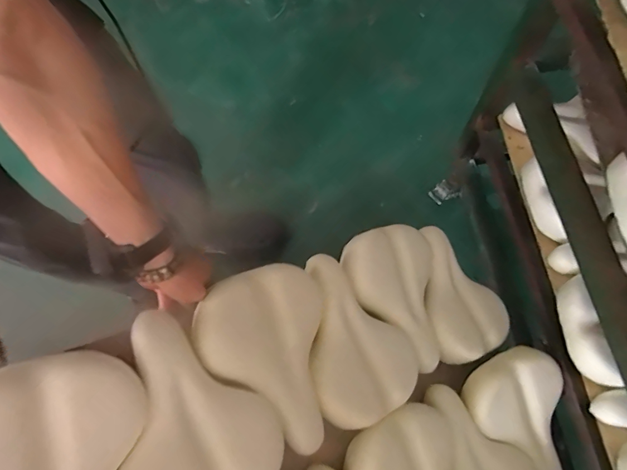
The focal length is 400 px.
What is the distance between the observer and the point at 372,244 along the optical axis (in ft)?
2.295

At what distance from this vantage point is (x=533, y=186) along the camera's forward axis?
2.532 ft

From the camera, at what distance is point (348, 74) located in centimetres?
145.3

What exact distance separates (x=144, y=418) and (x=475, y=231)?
35.56 inches

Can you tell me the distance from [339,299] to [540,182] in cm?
45.3

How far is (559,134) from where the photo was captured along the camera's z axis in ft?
2.325

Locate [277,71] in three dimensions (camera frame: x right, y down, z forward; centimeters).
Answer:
(-13.4, -60.4, 147.3)

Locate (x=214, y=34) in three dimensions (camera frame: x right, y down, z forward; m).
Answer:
(-0.378, -0.769, 1.530)

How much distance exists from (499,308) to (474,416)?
0.205 meters

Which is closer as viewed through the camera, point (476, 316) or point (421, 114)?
point (476, 316)

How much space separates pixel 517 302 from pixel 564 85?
486 millimetres

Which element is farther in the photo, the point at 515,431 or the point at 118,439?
the point at 515,431

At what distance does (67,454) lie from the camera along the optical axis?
38.2 centimetres

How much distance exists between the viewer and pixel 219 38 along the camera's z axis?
1.521 meters

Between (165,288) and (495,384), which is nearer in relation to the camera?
(165,288)

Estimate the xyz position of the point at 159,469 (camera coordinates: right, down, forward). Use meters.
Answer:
(-0.163, 0.248, 0.422)

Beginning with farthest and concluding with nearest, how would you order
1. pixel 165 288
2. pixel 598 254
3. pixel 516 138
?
pixel 516 138, pixel 598 254, pixel 165 288

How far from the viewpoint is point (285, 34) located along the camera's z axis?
1.531 meters

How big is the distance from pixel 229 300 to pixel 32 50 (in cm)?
34.7

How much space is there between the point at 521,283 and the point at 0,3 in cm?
102.1

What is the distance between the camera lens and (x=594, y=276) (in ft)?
2.032

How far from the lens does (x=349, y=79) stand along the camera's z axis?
1.449 meters

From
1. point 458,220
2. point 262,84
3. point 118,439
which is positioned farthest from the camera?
point 262,84
